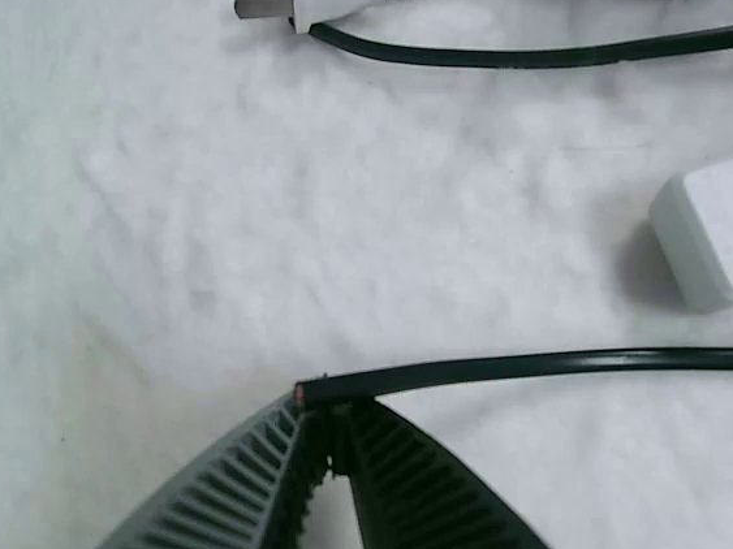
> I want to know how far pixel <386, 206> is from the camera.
approx. 14.5 cm
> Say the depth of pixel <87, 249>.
approx. 16.0 cm
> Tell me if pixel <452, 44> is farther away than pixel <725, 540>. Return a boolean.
true
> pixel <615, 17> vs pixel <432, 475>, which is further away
pixel <615, 17>
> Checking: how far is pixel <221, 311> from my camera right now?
approx. 14.9 cm
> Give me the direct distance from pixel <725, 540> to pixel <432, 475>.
approx. 7.0 cm
